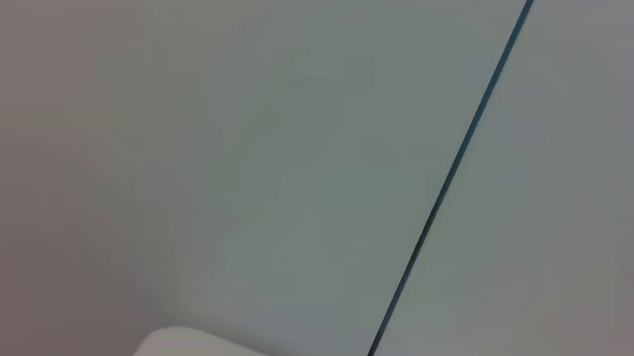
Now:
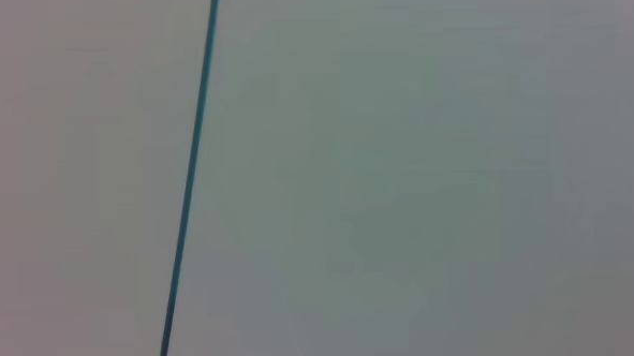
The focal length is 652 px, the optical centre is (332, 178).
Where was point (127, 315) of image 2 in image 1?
[423, 147]
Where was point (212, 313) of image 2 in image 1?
[498, 163]
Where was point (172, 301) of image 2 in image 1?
[465, 144]
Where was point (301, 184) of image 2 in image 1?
[621, 64]
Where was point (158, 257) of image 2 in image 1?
[464, 102]
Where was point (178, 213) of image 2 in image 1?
[495, 66]
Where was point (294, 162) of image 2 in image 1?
[622, 40]
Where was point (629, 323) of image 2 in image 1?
out of view
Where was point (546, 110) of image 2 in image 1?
out of view
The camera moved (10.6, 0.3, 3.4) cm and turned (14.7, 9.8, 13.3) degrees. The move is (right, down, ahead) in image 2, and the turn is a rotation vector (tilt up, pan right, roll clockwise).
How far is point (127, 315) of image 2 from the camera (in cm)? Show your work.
In image 1: (423, 147)
Lens distortion: small
With the camera's turn undone = (423, 147) rotated by (-14.7, -9.8, -13.3) degrees = (322, 307)
Shift in x = 322 - 127 = 195 px
Pixels from centre = 322 - 332 = -10 px
Depth = (focal length * move right - pixels from centre * move ahead) / shift = (652 * 10.6 - (-10) * 3.4) / 195 = (6911.2 - (-34)) / 195 = 6945.2 / 195 = 35.6 cm
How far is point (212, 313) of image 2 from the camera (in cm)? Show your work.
In image 1: (498, 163)
Lens distortion: small
With the camera's turn undone = (498, 163) rotated by (-14.7, -9.8, -13.3) degrees = (397, 305)
Shift in x = 397 - 212 = 185 px
Pixels from centre = 397 - 332 = 65 px
Depth = (focal length * move right - pixels from centre * move ahead) / shift = (652 * 10.6 - 65 * 3.4) / 185 = (6911.2 - 221) / 185 = 6690.2 / 185 = 36.2 cm
